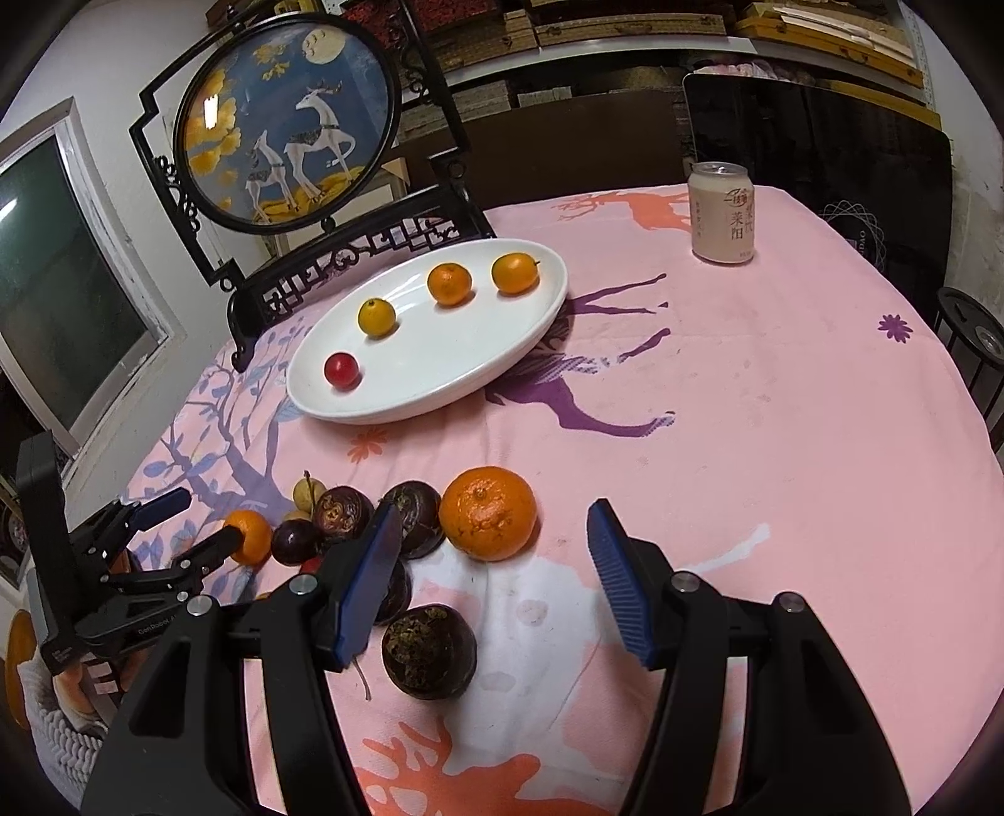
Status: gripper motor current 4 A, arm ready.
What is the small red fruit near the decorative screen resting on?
The white plate.
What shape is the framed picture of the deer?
The framed picture is round.
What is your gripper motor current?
4 A.
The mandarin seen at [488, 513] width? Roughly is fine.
Just about 5cm.
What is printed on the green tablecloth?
The tablecloth is pink, not green; it has deer, trees and flowers on it.
